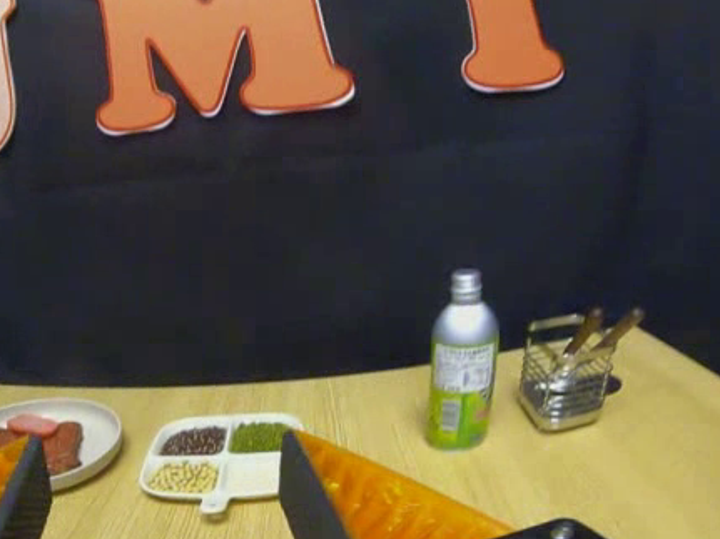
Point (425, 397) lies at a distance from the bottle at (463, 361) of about 15 centimeters.
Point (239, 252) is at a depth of 77 centimeters.
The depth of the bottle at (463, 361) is 49 centimeters.
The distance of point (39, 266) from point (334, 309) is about 48 centimeters.
